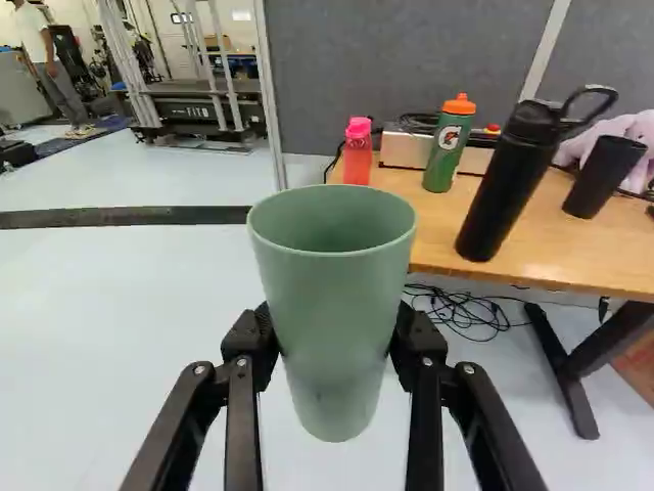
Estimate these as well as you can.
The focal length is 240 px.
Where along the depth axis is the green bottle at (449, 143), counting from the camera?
The depth is 0.57 m.
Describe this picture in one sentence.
A black gripper holds a green cup above a white floor, with a wooden-topped table of bottles nearby and a person and gym-like equipment in the background.
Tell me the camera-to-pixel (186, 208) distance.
Depth: 1.91 m.
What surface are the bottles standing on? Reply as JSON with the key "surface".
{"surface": "wooden tabletop"}
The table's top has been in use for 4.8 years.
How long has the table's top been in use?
4.8 years
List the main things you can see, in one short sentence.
There is a green cup, a black gripper, a table, several bottles, a black tumbler, some cables, a pink cloth and a person.
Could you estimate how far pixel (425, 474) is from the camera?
0.08 m from the camera.
